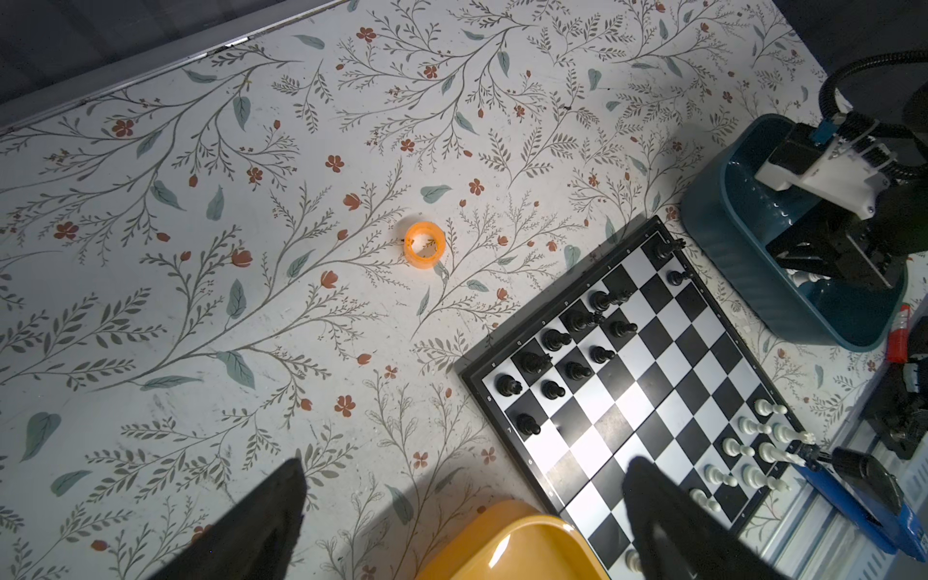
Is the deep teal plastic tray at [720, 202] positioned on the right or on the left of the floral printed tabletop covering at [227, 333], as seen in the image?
right
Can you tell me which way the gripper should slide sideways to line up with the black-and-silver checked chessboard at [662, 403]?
right
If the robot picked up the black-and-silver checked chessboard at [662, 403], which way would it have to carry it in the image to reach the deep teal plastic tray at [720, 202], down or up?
up
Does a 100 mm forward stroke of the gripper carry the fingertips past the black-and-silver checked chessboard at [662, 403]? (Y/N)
N
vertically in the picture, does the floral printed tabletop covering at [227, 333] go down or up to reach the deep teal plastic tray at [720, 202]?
up
